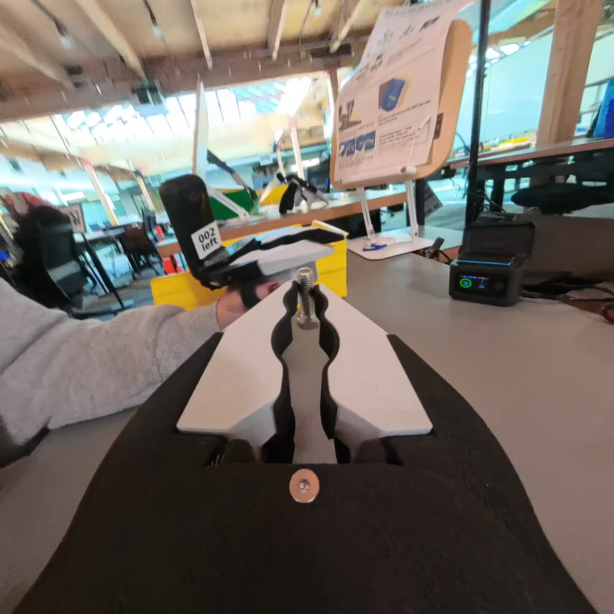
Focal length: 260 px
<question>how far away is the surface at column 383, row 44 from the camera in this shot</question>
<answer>0.63 meters</answer>
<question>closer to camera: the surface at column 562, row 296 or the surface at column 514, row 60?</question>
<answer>the surface at column 562, row 296</answer>
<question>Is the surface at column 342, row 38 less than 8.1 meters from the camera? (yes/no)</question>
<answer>yes</answer>
